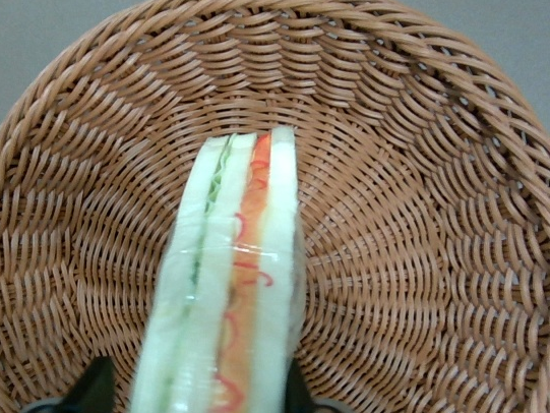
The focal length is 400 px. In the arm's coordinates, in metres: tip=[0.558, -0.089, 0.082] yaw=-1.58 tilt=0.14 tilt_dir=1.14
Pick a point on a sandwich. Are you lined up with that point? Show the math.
Sandwich: pixel (231, 302)
Going straight down, the gripper lands at: (198, 371)
Error right in the image ≈ 0.017 m
Error up in the image ≈ 0.036 m
Image right, in the arm's axes = (cos(yaw), sin(yaw)) = (cos(-1.58), sin(-1.58)) = (-0.009, -1.000)
Image up, in the arm's axes = (-sin(yaw), cos(yaw)) = (1.000, -0.009)
Move = error right * image right + error up * image up = 0.017 * (-0.009, -1.000) + 0.036 * (1.000, -0.009) = (0.036, -0.017) m
Target = tip + move = (0.558, -0.089) + (0.036, -0.017) = (0.594, -0.106) m
Distance to move = sqrt(0.036^2 + (-0.017)^2) = 0.040 m
Lined up (within 0.02 m)? 0.040 >= 0.02, so no
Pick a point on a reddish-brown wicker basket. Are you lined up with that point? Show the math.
Reddish-brown wicker basket: pixel (53, 250)
Going straight down, the gripper lands at: (198, 371)
Error right in the image ≈ -0.097 m
Error up in the image ≈ 0.042 m
Image right, in the arm's axes = (cos(yaw), sin(yaw)) = (cos(-1.58), sin(-1.58)) = (-0.009, -1.000)
Image up, in the arm's axes = (-sin(yaw), cos(yaw)) = (1.000, -0.009)
Move = error right * image right + error up * image up = -0.097 * (-0.009, -1.000) + 0.042 * (1.000, -0.009) = (0.043, 0.097) m
Target = tip + move = (0.558, -0.089) + (0.043, 0.097) = (0.601, 0.008) m
Distance to move = sqrt(0.043^2 + 0.097^2) = 0.106 m
Lined up (within 0.02 m)? 0.106 >= 0.02, so no
